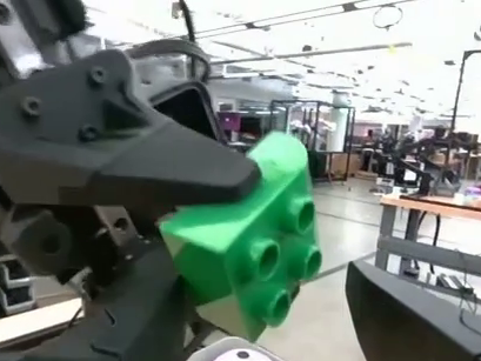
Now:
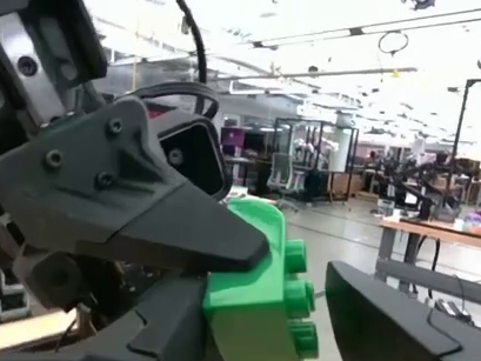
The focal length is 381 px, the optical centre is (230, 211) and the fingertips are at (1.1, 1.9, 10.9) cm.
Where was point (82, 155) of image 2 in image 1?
[63, 105]
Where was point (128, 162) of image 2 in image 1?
[113, 113]
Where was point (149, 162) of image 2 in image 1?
[134, 108]
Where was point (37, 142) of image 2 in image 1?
[11, 89]
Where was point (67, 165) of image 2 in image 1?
[47, 115]
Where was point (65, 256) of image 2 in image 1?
[55, 221]
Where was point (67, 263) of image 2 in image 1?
[57, 228]
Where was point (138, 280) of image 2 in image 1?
[135, 248]
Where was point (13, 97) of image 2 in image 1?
out of view
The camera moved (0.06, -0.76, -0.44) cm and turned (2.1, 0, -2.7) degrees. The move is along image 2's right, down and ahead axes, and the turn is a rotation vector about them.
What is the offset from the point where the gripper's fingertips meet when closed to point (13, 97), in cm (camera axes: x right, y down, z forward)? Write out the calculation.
In image 1: out of view, so can't triangulate
Estimated depth ≈ 12.7 cm
Right of the camera = (x - centre x) × depth / focal length = (13 - 230) × 12.7 / 381 = -7.2 cm
Down from the camera = (y - centre y) × depth / focal length = (97 - 211) × 12.7 / 381 = -3.8 cm
Offset = (right, down, depth) - fingertips = (-7.2, -3.8, 12.7) - (1.1, 1.9, 10.9) = (-8.3, -5.7, 1.8) cm
If I closed now, would that point be between the fingertips? no
